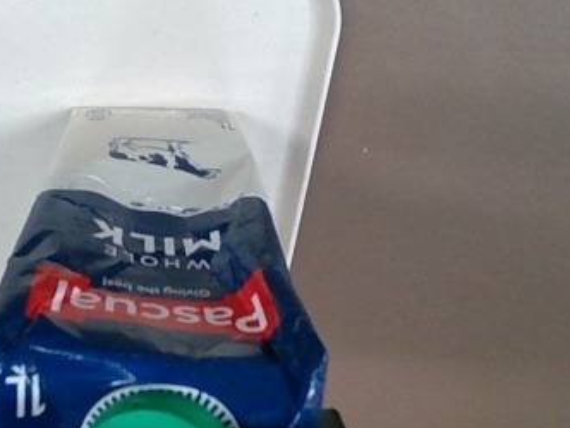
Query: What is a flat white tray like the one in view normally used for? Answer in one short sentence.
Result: It is used for holding or carrying items.
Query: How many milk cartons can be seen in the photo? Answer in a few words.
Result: Just one carton.
Query: Which is more close to camera, the milk carton seen at (153, 360) or the spot at (225, 30)?
Result: the milk carton seen at (153, 360)
Query: Depth comparison between the spot at (258, 50) and the spot at (119, 193): which is farther?
Result: the spot at (258, 50)
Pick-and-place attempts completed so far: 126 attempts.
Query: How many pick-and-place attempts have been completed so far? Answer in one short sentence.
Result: So far, 126 attempts have been completed.
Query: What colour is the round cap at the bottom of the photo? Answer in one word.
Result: Green
